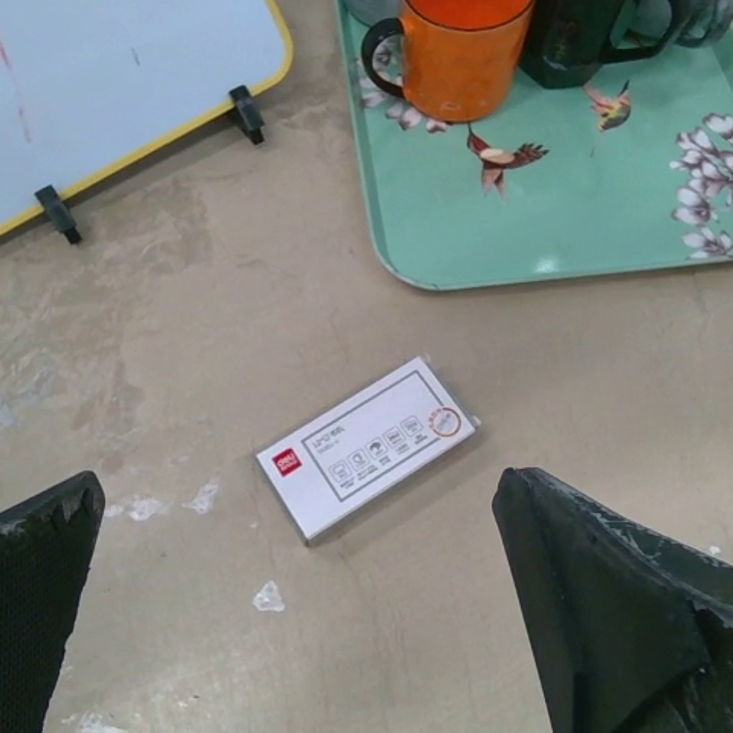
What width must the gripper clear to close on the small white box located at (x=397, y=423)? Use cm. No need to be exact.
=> 5 centimetres
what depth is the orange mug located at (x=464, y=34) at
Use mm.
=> Estimated at 415 millimetres.
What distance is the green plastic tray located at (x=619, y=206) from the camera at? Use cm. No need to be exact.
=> About 46 centimetres.
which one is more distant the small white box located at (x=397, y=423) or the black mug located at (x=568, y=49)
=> The black mug is the more distant one.
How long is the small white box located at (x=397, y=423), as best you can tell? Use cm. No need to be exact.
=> Looks like 11 centimetres.
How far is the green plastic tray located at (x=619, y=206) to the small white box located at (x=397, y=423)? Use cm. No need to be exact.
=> Estimated: 24 centimetres.
